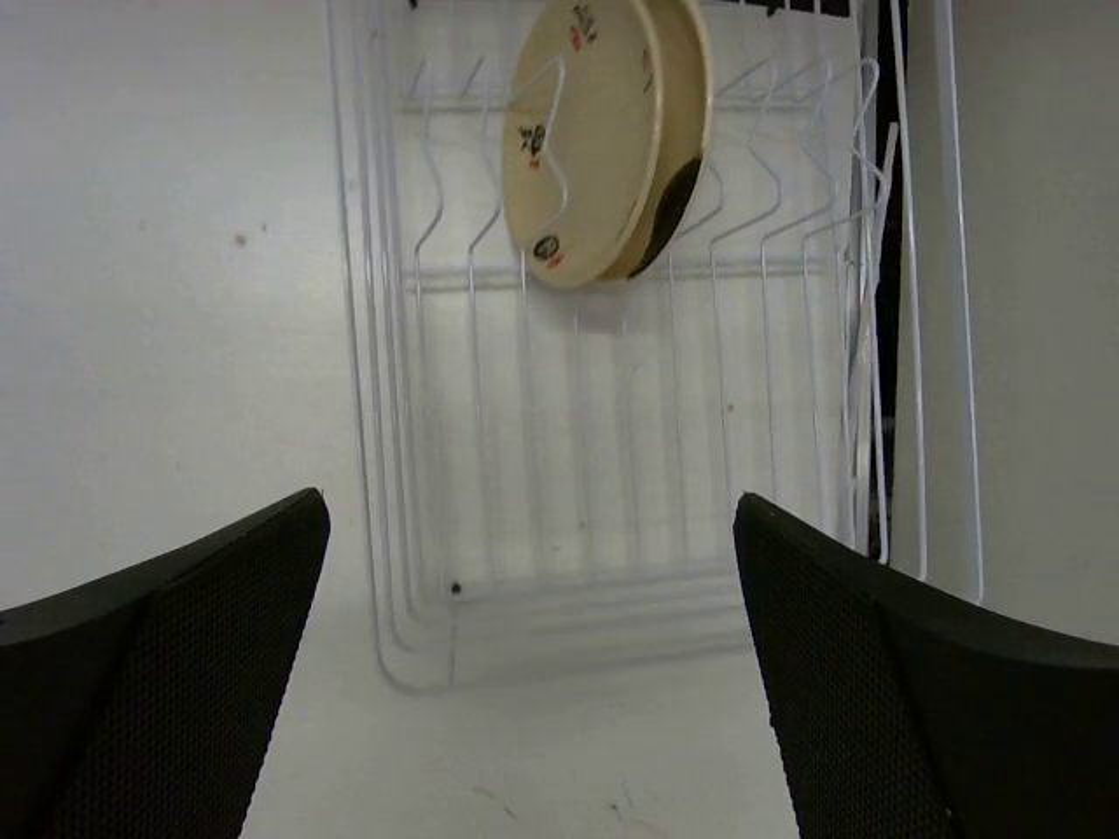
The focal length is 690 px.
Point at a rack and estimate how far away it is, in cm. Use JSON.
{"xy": [565, 444], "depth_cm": 43.4}
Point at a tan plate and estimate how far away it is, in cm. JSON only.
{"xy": [600, 147], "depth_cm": 33.5}
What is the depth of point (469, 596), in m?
0.428
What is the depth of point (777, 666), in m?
0.121
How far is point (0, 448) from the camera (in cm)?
39.1
